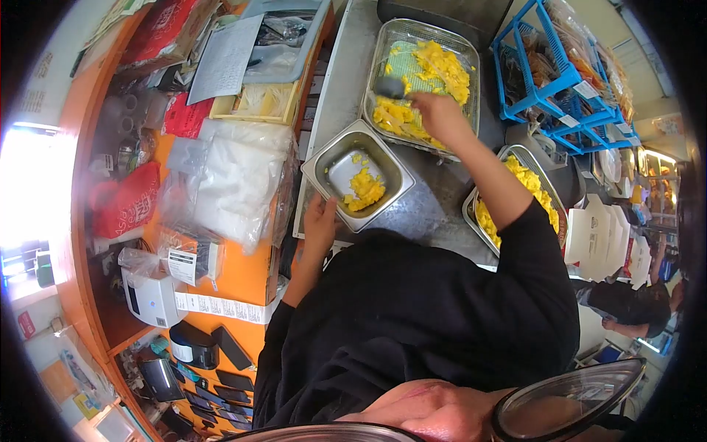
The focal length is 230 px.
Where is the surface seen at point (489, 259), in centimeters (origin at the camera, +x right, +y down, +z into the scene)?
(38.5, 11.1, 53.2)

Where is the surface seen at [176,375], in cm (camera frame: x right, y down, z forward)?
(-79.4, 72.4, 62.8)

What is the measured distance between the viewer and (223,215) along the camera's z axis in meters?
0.522

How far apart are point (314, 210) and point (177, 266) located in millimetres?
393

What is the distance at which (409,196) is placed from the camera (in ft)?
1.759

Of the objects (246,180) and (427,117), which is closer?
(427,117)

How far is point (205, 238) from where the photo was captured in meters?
0.518

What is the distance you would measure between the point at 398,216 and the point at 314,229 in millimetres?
230

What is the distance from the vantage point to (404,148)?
0.506 metres

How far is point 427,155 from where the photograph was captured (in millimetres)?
509

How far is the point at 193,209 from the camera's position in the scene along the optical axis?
0.536 meters

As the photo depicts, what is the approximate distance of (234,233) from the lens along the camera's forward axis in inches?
20.44

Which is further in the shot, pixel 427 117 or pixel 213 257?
pixel 213 257

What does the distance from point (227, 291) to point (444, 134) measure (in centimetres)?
66.8

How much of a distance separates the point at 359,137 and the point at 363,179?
0.098 meters

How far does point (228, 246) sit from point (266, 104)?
0.399 meters

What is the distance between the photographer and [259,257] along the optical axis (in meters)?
0.570

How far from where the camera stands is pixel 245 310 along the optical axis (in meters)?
0.581

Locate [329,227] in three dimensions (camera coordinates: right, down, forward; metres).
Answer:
(-0.034, 0.014, 0.402)

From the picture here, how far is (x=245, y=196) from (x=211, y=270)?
0.767 feet
